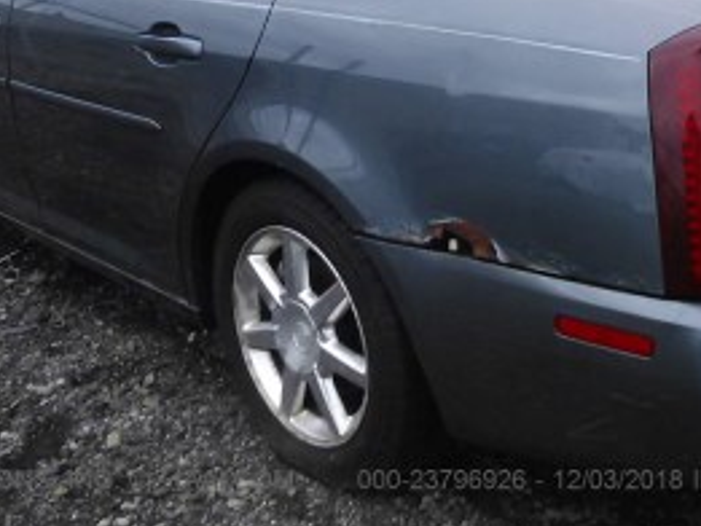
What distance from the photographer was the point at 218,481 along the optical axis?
10.9 feet

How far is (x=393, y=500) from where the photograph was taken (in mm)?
3133

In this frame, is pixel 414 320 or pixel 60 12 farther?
pixel 60 12

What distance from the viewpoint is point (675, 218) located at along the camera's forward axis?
2256mm

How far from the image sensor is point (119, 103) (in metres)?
3.38

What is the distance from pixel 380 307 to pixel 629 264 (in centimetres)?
63

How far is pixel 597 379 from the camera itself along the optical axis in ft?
7.99

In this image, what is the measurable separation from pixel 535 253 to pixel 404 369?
0.50m

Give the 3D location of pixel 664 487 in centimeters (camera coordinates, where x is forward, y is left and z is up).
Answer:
(290, -66, -47)

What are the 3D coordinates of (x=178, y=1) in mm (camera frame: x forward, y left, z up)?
(3223, 414, 631)

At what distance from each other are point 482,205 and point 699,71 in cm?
48

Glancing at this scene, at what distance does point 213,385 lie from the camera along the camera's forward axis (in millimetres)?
3775

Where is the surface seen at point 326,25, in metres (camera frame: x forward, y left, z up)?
(2.82, 0.05, 0.50)

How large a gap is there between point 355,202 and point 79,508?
109 centimetres

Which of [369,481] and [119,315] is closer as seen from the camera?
[369,481]

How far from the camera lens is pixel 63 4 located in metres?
3.59

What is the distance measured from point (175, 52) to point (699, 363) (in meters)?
1.49

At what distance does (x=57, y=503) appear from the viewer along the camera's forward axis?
10.8ft

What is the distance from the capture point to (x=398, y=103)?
8.62ft

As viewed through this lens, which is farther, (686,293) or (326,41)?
(326,41)

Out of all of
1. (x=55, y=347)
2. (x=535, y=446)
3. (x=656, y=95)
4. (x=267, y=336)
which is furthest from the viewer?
(x=55, y=347)

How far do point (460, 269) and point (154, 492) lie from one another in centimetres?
113

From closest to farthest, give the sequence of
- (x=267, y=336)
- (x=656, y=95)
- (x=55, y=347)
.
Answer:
(x=656, y=95) < (x=267, y=336) < (x=55, y=347)
